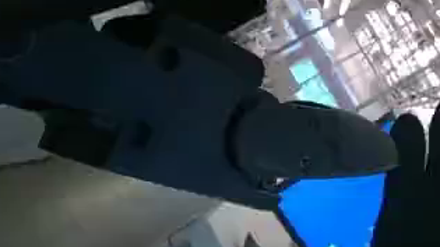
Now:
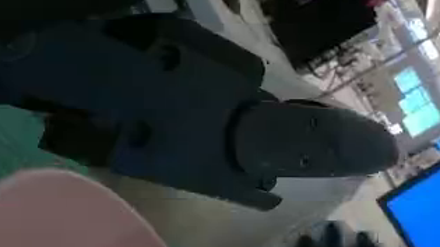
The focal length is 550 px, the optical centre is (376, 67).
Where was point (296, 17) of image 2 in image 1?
[177, 3]
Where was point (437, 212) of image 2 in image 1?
[326, 205]
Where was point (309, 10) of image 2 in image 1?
out of view
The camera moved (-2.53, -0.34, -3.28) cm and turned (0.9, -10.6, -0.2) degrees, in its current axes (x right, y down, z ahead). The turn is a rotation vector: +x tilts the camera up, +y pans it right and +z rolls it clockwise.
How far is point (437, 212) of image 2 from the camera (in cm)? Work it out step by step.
In image 1: (326, 205)
Lens distortion: small
With the camera's turn undone = (326, 205) rotated by (-0.9, 10.6, 0.2) degrees = (428, 214)
Shift in x = 428 − 437 = -9 px, too small to triangulate
Estimated depth ≈ 118.0 cm
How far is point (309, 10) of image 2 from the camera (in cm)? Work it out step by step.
In image 1: out of view, so can't triangulate
Estimated depth ≈ 155.9 cm
